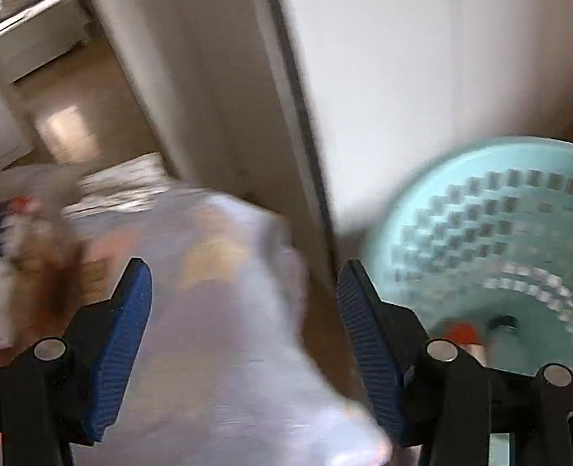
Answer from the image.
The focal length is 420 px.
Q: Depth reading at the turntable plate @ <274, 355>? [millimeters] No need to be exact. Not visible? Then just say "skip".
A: skip
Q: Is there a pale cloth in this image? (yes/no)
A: Yes.
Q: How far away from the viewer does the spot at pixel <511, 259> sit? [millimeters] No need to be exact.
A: About 405 mm.
